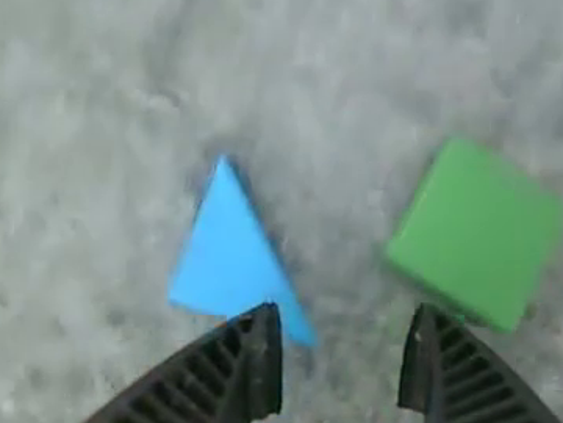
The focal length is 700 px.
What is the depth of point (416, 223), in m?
0.17
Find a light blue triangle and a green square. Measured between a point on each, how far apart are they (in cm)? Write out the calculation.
Light blue triangle: pixel (224, 262), depth ≈ 15.6 cm
Green square: pixel (477, 234), depth ≈ 16.7 cm
Offset in the image plane ≈ 5.9 cm
Depth offset = 16.7 - 15.6 = 1.1 cm
Total distance = √(offset in the image plane² + depth offset²) = √(5.9² + 1.1²) = 6.0 cm
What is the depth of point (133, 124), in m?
0.16
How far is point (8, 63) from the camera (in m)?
0.16
